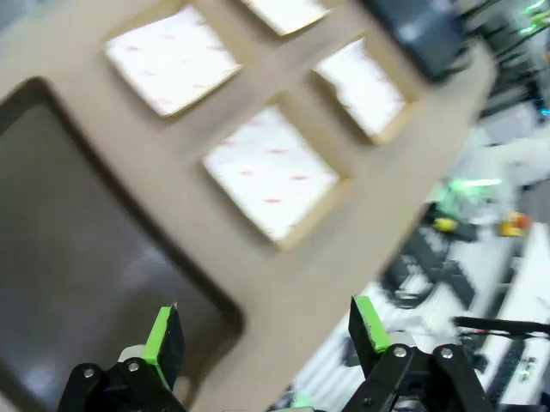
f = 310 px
distance from camera to the surface at (241, 100)? Reply in plain English. -> Approximately 36.9 cm.
What's farther from the viewpoint: the surface at (105, 118) or the surface at (418, 302)? Reply in plain English. -> The farther one is the surface at (418, 302).
What's the camera's distance to the surface at (21, 151)? Reply in plain English. -> Maybe 26.9 cm.
I want to know how far the surface at (68, 260) is from the surface at (105, 118). Reply in plain English. -> About 16.5 cm, straight-line.
Give me the depth of the surface at (61, 270). Reply in plain English. -> I'd say 27.3 cm.
